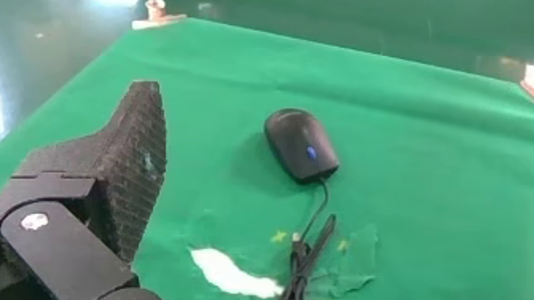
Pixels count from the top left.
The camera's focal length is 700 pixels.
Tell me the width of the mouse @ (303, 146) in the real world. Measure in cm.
It's about 5.8cm across.
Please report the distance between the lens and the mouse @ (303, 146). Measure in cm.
Looks like 72.1cm.
